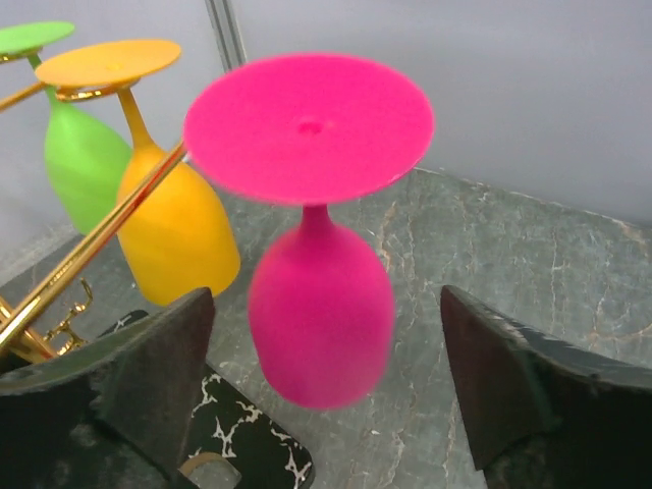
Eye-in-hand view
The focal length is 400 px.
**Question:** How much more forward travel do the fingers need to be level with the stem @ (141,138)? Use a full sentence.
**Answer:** The forward offset of the stem @ (141,138) from the gripper's fingertips along the approach axis is 13.0 cm.

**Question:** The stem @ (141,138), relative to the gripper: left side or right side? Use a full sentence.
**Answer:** To center on the stem @ (141,138), the arm must translate left.

